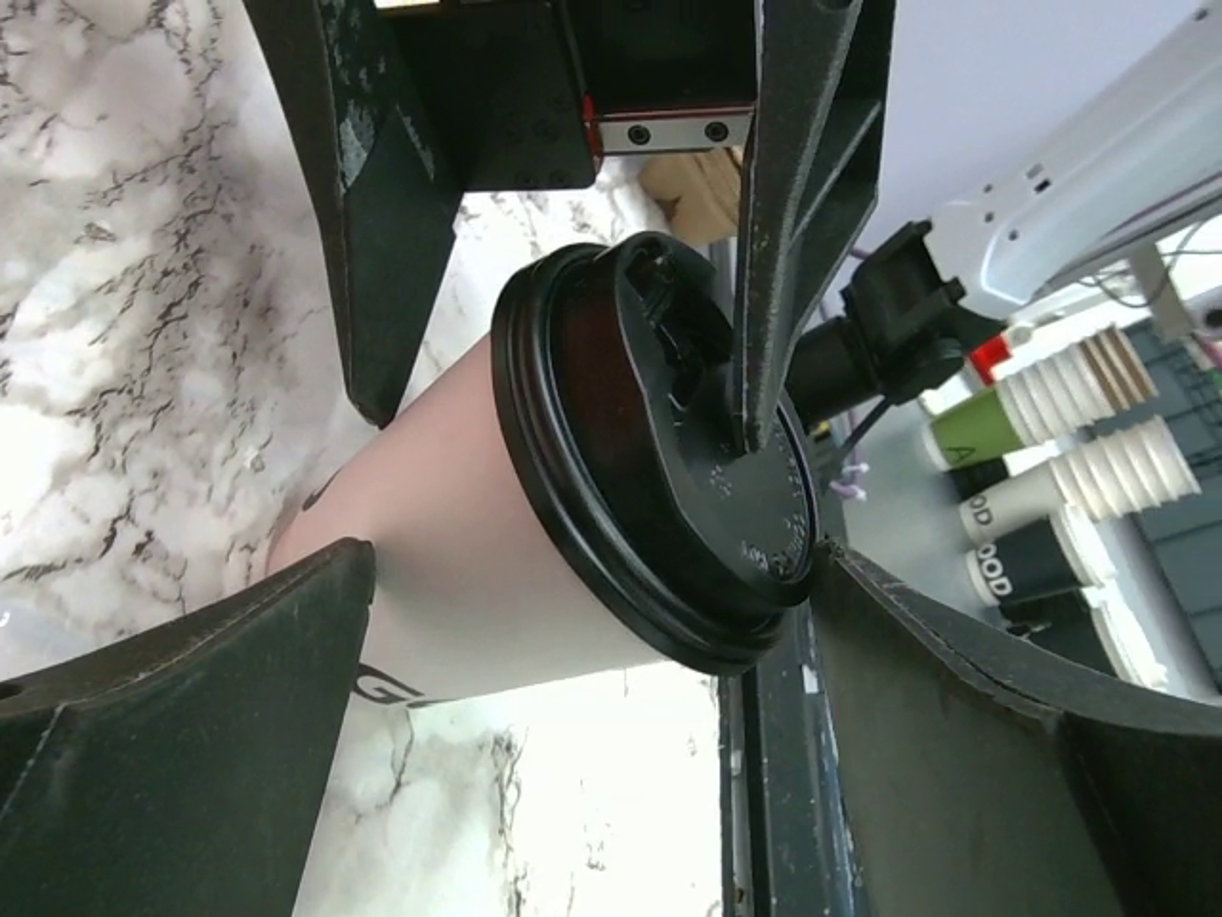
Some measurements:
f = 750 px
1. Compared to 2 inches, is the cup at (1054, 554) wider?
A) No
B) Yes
B) Yes
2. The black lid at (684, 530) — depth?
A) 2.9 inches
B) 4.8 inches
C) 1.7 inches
B) 4.8 inches
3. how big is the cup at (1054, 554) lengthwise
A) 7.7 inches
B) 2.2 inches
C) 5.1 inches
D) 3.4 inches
C) 5.1 inches
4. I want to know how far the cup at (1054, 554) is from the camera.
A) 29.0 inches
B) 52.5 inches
A) 29.0 inches
